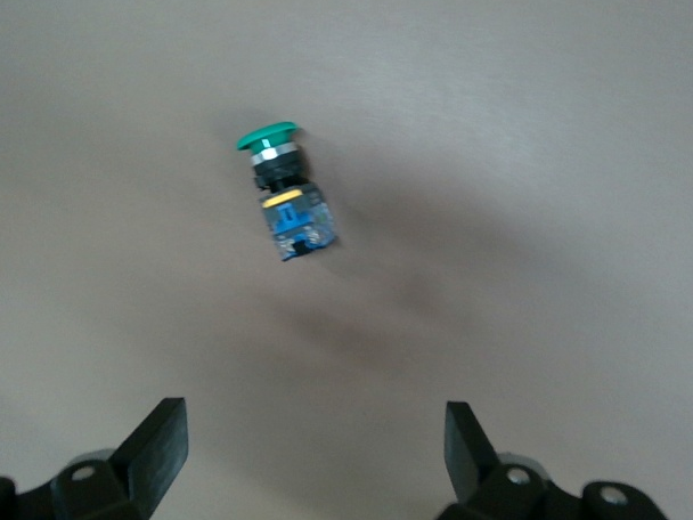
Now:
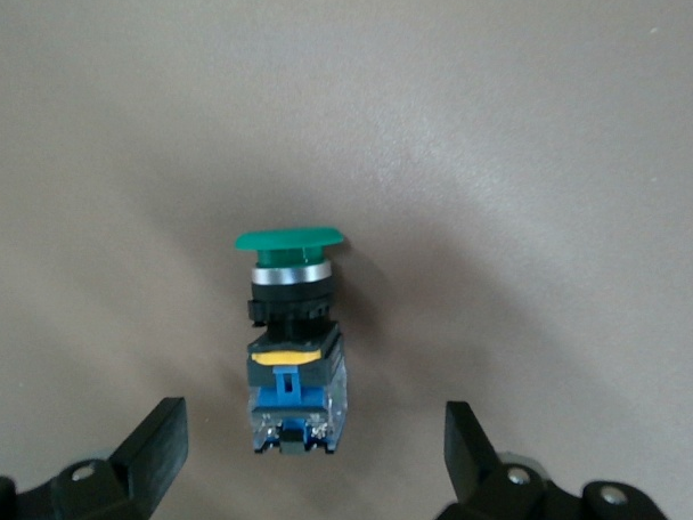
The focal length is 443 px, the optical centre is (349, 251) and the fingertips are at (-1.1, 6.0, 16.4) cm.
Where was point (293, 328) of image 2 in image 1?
[282, 184]
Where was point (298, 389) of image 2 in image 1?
[294, 216]
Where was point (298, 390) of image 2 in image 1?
[295, 217]
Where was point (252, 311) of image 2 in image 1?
[257, 183]
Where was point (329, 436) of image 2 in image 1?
[322, 241]
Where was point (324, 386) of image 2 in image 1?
[308, 209]
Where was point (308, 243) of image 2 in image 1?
[275, 130]
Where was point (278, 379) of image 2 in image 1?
[281, 213]
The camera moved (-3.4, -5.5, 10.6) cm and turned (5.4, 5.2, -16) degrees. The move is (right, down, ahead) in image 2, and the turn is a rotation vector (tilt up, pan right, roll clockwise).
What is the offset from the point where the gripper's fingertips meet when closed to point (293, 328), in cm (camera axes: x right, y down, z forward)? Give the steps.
Same point in image 1: (282, 184)
Lens distortion: small
Without the rotation = (282, 184) rotated by (-5.4, -5.2, 16) degrees = (257, 204)
Disparity in y = 204 − 328 = -124 px
Pixels from centre = 204 − 251 = -47 px
Depth = (focal length × move down − pixels from centre × move ahead) / disparity = (443 × (-5.5) − (-47) × 10.6) / (-124) = (-2436.5 − (-498.2)) / (-124) = -1938.3 / (-124) = 15.6 cm
Right of the camera = (x − centre x) × depth / focal length = (293 − 349) × 15.6 / 443 = -2.0 cm
Down from the camera = (y − centre y) × depth / focal length = (328 − 251) × 15.6 / 443 = 2.7 cm
From the fingertips = (right, down, depth) − fingertips = (-2.0, 2.7, 15.6) − (-1.1, 6.0, 16.4) = (-0.9, -3.3, -0.8) cm
Between the fingers? no
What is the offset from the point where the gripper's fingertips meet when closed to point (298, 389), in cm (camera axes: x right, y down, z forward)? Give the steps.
Same point in image 1: (294, 216)
Lens distortion: small
Without the rotation = (294, 216) rotated by (-5.4, -5.2, 16) degrees = (260, 238)
Disparity in y = 238 − 389 = -151 px
Pixels from centre = 238 − 251 = -13 px
Depth = (focal length × move down − pixels from centre × move ahead) / disparity = (443 × (-5.5) − (-13) × 10.6) / (-151) = (-2436.5 − (-137.8)) / (-151) = -2298.7 / (-151) = 15.2 cm
Right of the camera = (x − centre x) × depth / focal length = (298 − 349) × 15.2 / 443 = -1.7 cm
Down from the camera = (y − centre y) × depth / focal length = (389 − 251) × 15.2 / 443 = 4.7 cm
From the fingertips = (right, down, depth) − fingertips = (-1.7, 4.7, 15.2) − (-1.1, 6.0, 16.4) = (-0.6, -1.3, -1.2) cm
Between the fingers? maybe
